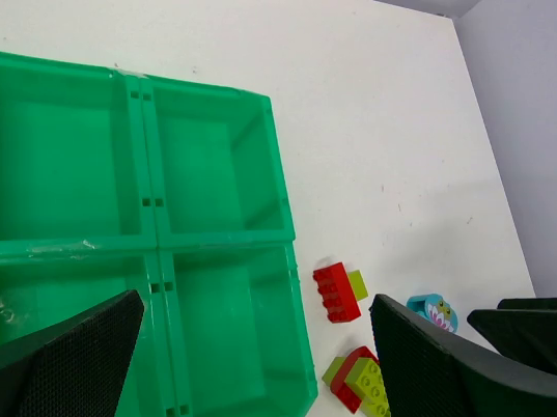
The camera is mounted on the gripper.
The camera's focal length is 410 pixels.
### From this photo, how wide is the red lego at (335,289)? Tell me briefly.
Around 0.034 m, I'd say.

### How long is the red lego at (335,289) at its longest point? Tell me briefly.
That's around 0.061 m.

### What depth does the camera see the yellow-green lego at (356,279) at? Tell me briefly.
Estimated at 0.451 m.

